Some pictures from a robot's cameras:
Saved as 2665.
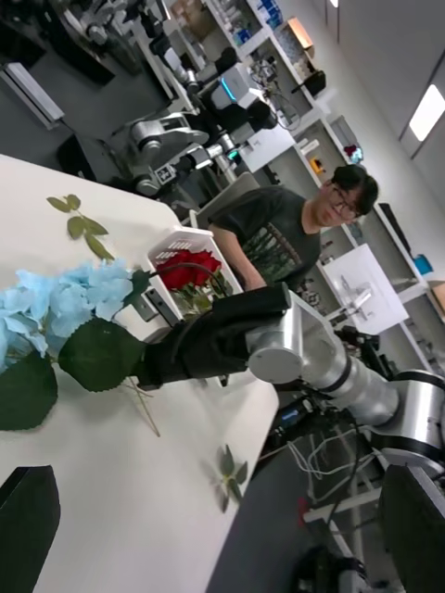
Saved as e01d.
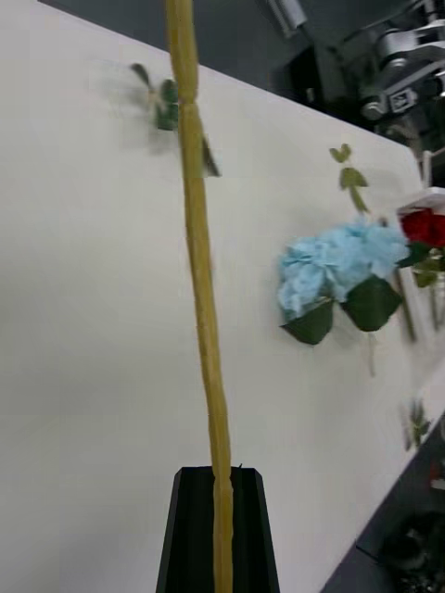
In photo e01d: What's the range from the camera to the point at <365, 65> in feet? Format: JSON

{"estimate_ft": 7}

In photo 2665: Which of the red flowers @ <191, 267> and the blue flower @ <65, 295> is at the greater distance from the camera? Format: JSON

{"estimate": "red flowers"}

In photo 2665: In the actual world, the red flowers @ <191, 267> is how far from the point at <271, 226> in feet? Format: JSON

{"estimate_ft": 2}

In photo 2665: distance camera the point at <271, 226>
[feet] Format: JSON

{"estimate_ft": 5}

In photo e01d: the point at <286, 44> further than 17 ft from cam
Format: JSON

{"estimate": false}

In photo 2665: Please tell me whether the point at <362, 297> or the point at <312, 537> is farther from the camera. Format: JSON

{"estimate": "point at <362, 297>"}

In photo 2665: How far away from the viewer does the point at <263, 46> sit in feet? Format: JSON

{"estimate_ft": 18}

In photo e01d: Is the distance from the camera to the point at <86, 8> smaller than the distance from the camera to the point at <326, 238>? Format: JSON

{"estimate": false}

